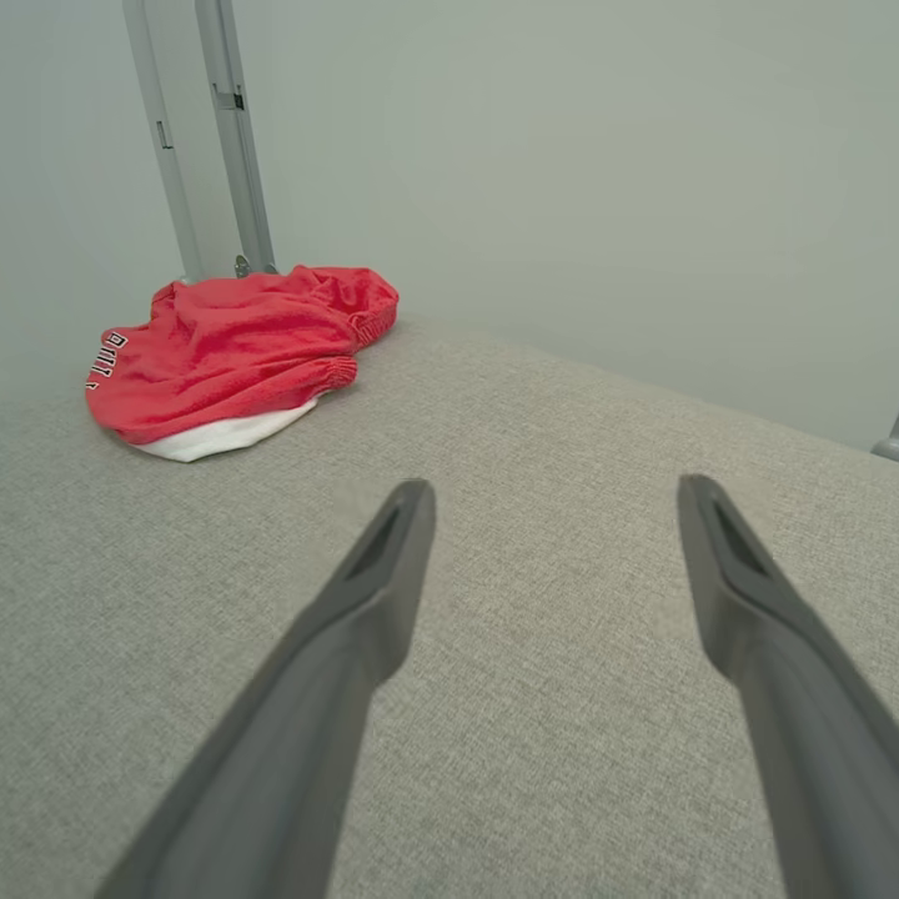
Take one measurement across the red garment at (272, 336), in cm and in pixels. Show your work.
True size ≈ 21.7 cm
Edge pixels: (86, 380), (396, 307)
Size in pixels = sqrt((396 - 86)^2 + (380 - 307)^2) = 318 px
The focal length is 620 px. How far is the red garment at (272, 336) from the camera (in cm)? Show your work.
Distance from the camera = focal length * true size / size in pixels = 620 * 21.7 / 318 = 42.3 cm
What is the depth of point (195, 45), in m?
0.834
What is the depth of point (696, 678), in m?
0.225
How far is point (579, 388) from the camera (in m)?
0.431
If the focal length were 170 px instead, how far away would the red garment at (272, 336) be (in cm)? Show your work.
Distance from the camera = focal length * true size / size in pixels = 170 * 21.7 / 318 = 11.6 cm
